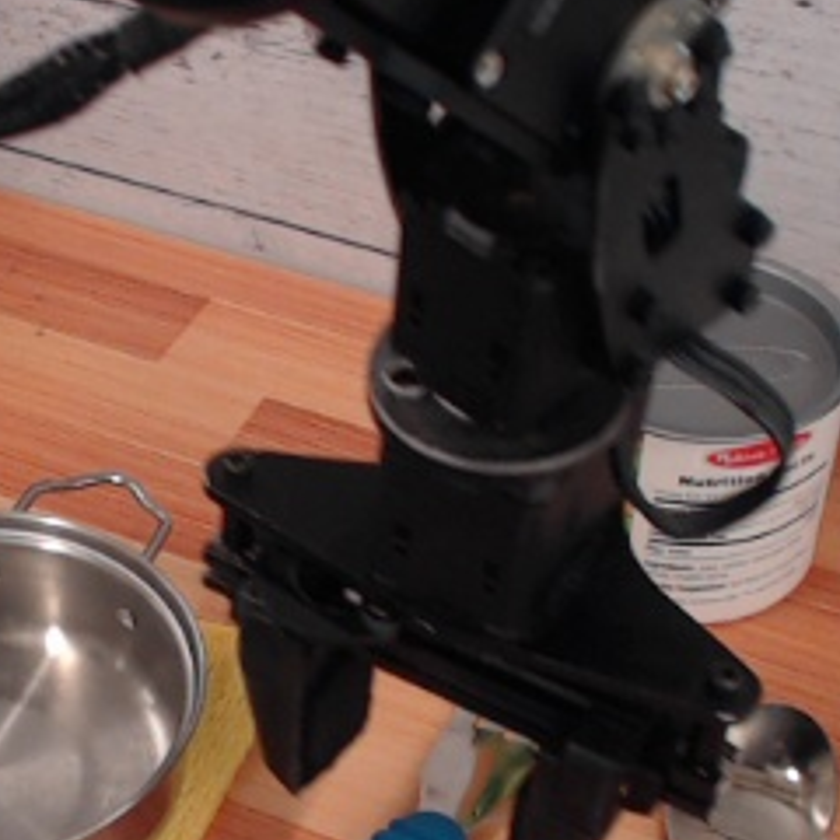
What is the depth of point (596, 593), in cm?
35.7
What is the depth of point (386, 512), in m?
0.34
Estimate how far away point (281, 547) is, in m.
0.38
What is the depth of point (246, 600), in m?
0.38
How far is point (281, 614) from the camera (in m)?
0.37
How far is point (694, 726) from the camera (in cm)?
35.0
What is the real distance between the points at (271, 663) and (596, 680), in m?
0.06
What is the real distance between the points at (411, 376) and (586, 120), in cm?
6.9
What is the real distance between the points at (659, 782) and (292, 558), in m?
0.07
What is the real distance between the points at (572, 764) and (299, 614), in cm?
5.6
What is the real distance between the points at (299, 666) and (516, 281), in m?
0.10
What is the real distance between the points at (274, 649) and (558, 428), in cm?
8.2
